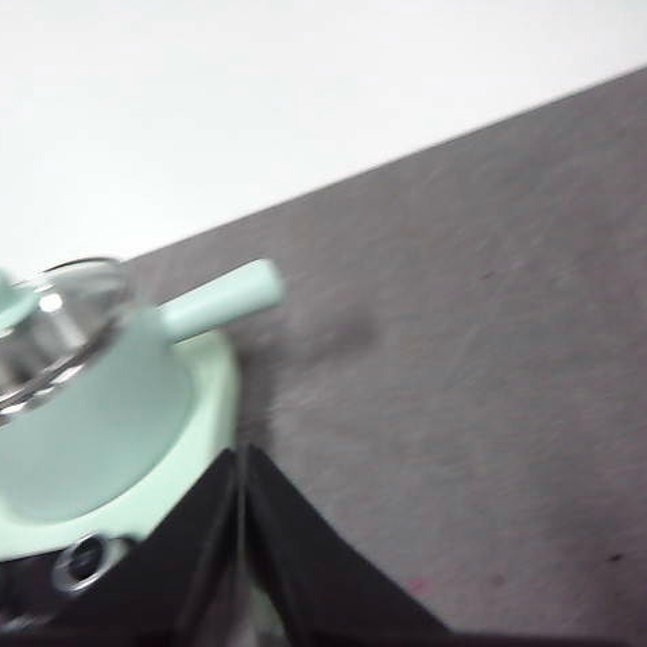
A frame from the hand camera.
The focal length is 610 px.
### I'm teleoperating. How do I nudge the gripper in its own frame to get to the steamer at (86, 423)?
Left: 8.4 centimeters; down: 10.2 centimeters; forward: 18.8 centimeters.

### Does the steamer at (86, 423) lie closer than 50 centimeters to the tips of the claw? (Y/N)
Y.

